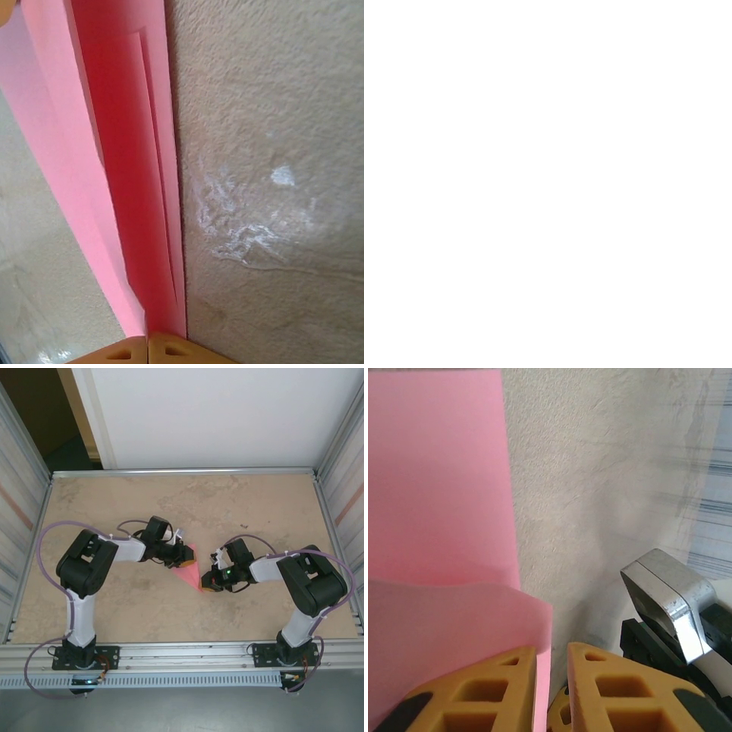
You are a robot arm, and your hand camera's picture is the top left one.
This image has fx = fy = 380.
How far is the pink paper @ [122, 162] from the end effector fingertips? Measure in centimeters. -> Roughly 4.8cm
